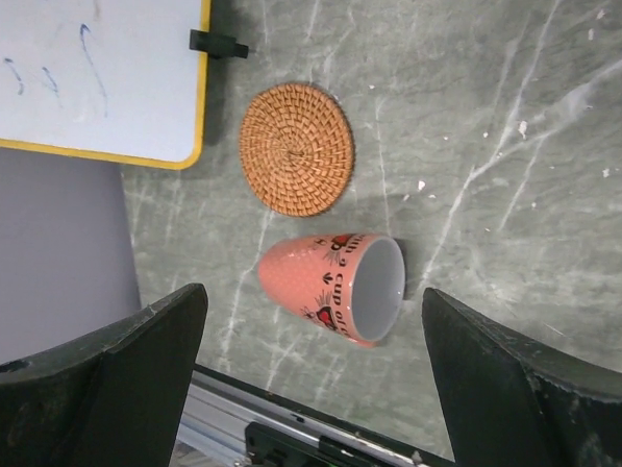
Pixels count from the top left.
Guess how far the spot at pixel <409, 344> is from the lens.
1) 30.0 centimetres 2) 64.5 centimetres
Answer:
1
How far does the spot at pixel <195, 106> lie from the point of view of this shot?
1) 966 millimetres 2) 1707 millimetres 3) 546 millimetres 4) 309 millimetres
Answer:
4
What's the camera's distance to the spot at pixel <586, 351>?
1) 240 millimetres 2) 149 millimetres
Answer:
1
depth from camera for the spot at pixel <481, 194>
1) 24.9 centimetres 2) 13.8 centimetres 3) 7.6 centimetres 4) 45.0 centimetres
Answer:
1
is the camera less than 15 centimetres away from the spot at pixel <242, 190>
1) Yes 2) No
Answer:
2
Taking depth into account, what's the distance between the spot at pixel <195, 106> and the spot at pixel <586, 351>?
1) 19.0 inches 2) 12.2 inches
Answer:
2
